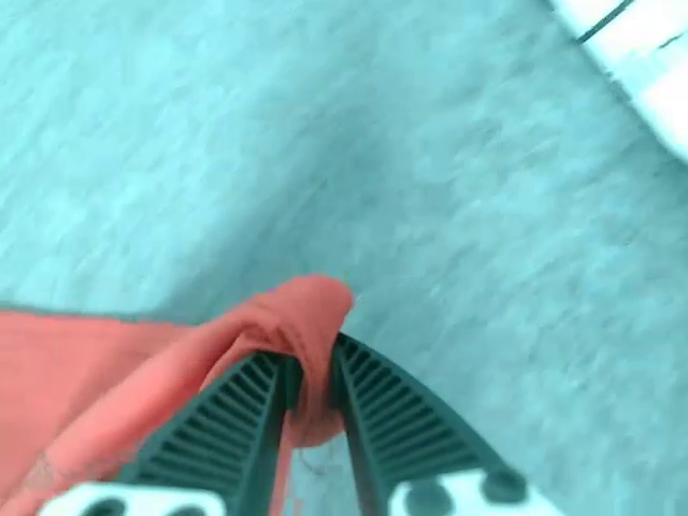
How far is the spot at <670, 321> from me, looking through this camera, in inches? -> 8.2 inches.
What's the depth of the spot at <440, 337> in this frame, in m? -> 0.213 metres.
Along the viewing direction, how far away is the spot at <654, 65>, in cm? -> 20.0 centimetres.
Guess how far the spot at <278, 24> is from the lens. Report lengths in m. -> 0.205 metres.
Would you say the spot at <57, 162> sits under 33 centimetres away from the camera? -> Yes.
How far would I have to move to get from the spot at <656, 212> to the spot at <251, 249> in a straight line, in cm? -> 17.1 centimetres.
